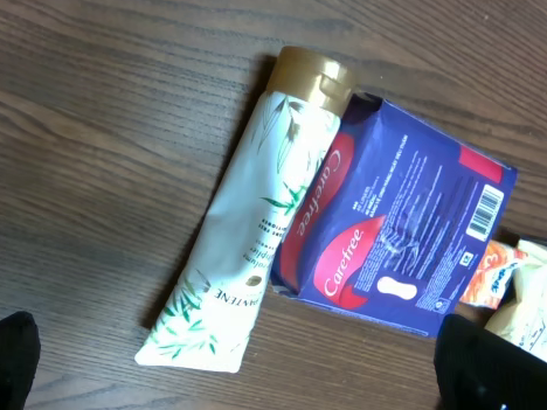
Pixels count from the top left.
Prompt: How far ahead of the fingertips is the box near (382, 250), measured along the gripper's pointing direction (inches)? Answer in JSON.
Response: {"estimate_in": 4.4}

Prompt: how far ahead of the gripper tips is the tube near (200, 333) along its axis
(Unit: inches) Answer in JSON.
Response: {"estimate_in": 4.0}

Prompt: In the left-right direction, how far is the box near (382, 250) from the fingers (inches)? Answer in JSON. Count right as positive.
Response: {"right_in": 3.4}

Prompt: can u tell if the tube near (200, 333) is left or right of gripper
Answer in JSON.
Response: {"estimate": "left"}

